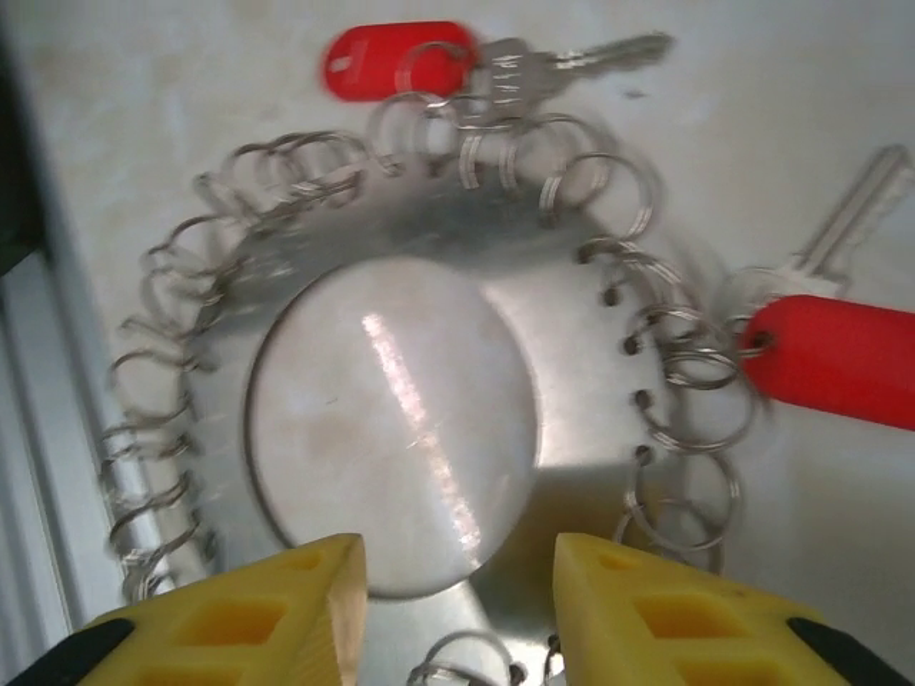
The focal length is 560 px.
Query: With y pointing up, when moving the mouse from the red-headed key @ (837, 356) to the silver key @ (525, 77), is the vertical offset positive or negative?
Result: positive
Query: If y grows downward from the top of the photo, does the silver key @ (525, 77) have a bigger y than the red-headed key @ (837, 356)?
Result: no
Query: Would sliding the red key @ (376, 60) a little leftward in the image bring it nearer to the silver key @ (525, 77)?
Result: no
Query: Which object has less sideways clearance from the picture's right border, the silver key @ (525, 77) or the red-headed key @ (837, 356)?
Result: the red-headed key
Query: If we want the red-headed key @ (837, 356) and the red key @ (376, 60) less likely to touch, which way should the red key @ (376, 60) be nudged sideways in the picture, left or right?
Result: left
